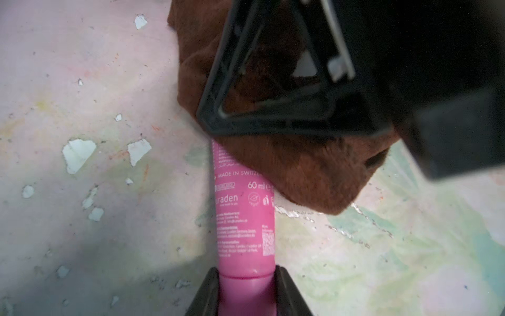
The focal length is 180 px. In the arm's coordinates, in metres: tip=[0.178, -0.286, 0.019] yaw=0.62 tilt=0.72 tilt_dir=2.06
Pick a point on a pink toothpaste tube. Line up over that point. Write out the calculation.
Pink toothpaste tube: at (245, 219)
Spot straight below the gripper: (247, 268)
Offset right in the image ~ -0.003 m
Offset up in the image ~ 0.025 m
Image right, in the arm's axes = (cos(yaw), sin(yaw)) = (cos(0.62), sin(0.62)) = (0.814, 0.581)
Image up, in the arm's axes = (-sin(yaw), cos(yaw)) = (-0.581, 0.814)
Move = offset right * image right + offset up * image up = -0.003 * (0.814, 0.581) + 0.025 * (-0.581, 0.814) = (-0.017, 0.019) m
Goal = tip + move = (0.178, -0.286) + (-0.017, 0.019) = (0.161, -0.267) m
Distance to move = sqrt((-0.017)**2 + 0.019**2) = 0.025 m
Lined up before the move (within 0.02 m)? 0.025 >= 0.02, so no
